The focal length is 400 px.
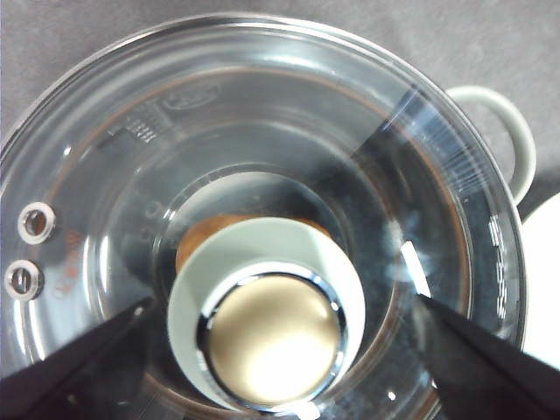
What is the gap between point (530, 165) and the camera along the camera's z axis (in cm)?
20.0

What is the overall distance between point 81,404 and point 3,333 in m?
0.117

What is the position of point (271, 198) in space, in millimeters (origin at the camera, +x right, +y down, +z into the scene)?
(-13, -8, 268)

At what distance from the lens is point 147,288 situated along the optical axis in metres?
0.252

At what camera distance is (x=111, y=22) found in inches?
11.68

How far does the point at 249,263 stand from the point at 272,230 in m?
0.017

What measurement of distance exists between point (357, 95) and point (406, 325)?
0.466 ft

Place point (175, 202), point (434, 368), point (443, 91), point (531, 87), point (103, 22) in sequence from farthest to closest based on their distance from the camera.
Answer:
point (531, 87) → point (103, 22) → point (175, 202) → point (443, 91) → point (434, 368)

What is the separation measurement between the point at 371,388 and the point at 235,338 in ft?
0.502

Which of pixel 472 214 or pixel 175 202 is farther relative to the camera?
pixel 175 202

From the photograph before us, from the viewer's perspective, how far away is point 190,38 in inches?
6.36

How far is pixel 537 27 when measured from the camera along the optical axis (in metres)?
0.331

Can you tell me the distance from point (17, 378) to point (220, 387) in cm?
5.2

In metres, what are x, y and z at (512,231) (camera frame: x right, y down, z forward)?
(0.103, 0.010, 0.187)

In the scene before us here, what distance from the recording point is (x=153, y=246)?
25.2cm

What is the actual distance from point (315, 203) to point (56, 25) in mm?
231

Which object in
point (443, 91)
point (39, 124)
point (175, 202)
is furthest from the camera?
point (175, 202)

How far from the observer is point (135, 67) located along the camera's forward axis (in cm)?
15.9

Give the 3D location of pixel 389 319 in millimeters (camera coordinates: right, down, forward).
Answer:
(64, 72, 259)

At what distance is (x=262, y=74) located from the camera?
179 mm

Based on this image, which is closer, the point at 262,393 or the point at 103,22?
the point at 262,393

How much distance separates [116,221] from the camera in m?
0.217

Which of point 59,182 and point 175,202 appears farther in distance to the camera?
point 175,202
